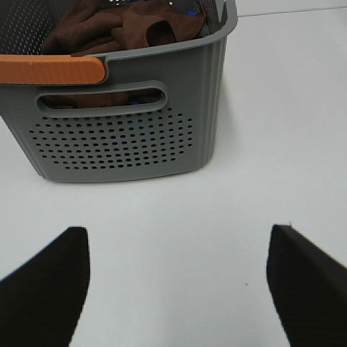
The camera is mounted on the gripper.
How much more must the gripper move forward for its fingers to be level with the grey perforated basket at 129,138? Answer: 26.2 centimetres.
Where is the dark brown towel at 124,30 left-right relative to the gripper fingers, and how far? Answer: Left 5.5 centimetres.
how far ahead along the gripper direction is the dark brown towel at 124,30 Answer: 32.9 centimetres.
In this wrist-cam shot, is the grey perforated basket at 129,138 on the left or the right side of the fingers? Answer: Left.
